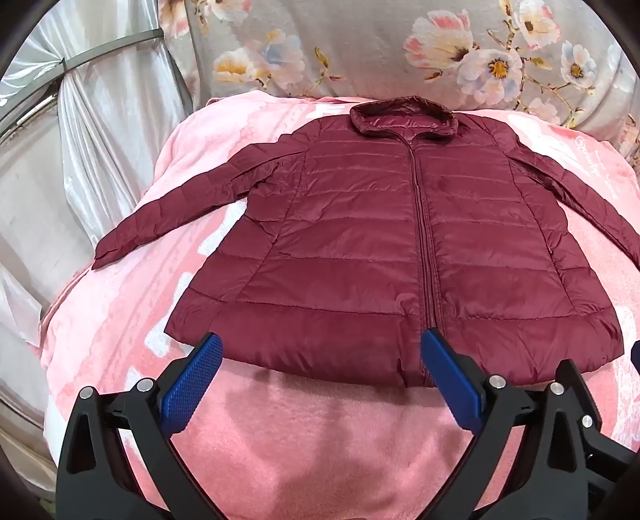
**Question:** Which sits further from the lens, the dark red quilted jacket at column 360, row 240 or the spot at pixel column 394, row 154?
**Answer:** The spot at pixel column 394, row 154.

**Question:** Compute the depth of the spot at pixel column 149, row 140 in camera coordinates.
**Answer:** 49.5 centimeters.

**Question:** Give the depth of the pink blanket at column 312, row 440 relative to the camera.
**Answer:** 16.0 centimeters.

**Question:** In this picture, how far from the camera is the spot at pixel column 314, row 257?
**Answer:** 25.6 centimeters.

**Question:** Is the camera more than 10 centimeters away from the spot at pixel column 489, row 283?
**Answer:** Yes.

